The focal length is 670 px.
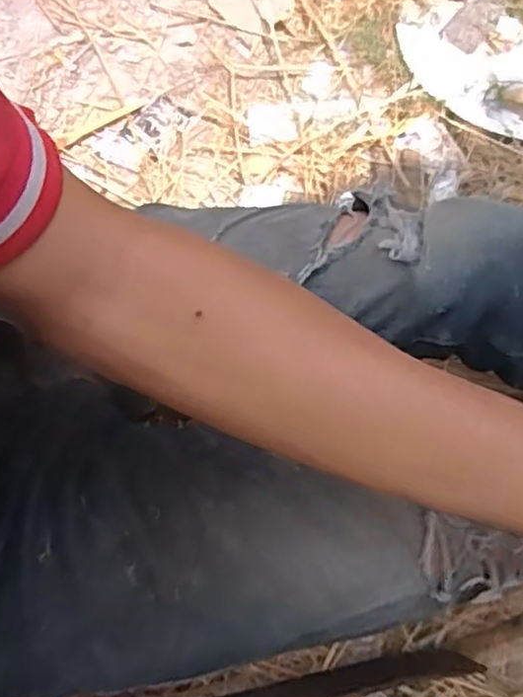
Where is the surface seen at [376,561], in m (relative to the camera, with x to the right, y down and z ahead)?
(0.076, 0.140, 0.471)

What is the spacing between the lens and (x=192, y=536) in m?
0.46

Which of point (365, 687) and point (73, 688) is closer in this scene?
point (73, 688)

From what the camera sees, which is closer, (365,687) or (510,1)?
(365,687)

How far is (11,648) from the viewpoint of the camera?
16.92 inches

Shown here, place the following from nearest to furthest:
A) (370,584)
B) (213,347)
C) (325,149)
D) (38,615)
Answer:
(213,347)
(38,615)
(370,584)
(325,149)

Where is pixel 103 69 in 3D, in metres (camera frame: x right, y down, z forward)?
(-0.241, -0.423, 0.969)

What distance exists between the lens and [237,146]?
2.984 feet

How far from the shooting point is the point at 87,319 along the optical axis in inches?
12.17

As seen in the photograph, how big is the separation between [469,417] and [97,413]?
292 mm

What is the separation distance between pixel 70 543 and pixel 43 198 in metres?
0.25

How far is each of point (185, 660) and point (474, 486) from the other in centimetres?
26.1

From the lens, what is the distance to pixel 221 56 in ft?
3.15

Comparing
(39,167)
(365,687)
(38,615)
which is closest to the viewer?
(39,167)

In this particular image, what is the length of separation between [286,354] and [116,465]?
21.7 cm

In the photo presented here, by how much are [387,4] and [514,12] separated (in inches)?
7.10

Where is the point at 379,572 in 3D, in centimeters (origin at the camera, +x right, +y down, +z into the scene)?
(7.9, 14.8, 47.3)

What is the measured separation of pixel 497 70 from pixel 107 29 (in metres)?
0.58

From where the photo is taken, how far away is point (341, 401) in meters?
0.29

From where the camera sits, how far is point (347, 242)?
0.51 metres

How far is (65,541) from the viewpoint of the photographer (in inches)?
17.24

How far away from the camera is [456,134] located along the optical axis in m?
0.88

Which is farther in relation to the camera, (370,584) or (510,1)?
(510,1)
